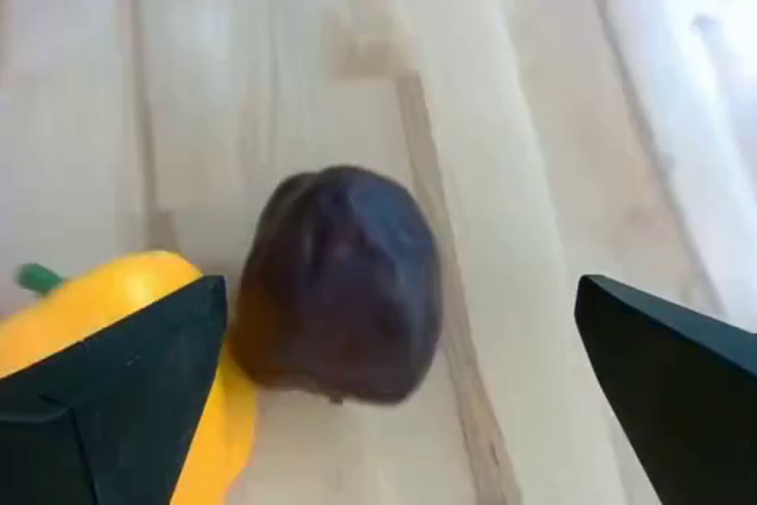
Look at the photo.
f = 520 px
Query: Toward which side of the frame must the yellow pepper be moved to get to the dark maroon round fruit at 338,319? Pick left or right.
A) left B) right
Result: B
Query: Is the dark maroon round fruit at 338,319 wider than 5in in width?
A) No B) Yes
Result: A
